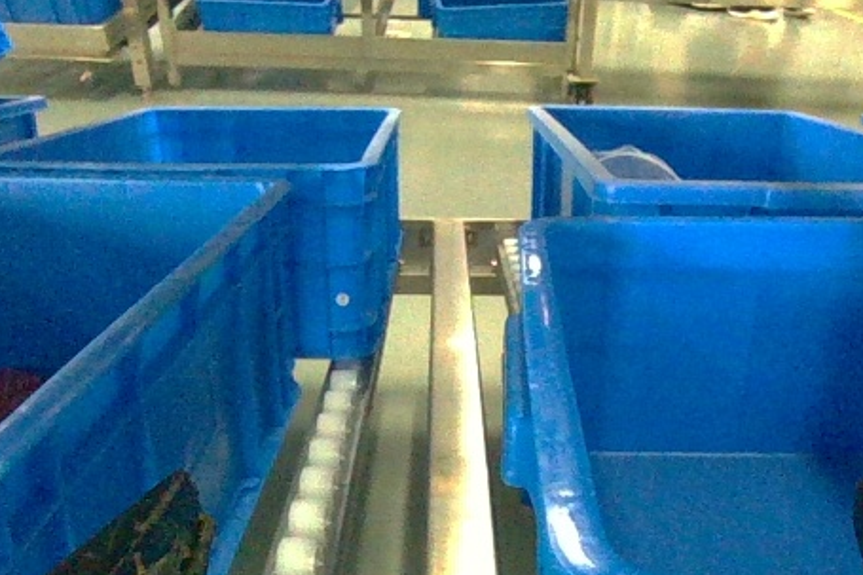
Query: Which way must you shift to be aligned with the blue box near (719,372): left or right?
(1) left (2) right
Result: 2
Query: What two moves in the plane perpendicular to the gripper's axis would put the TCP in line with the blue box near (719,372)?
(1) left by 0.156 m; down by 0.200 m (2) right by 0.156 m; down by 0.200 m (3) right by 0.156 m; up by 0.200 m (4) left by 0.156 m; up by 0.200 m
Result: 2
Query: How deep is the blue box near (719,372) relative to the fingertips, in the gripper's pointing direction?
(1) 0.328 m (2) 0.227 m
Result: 1
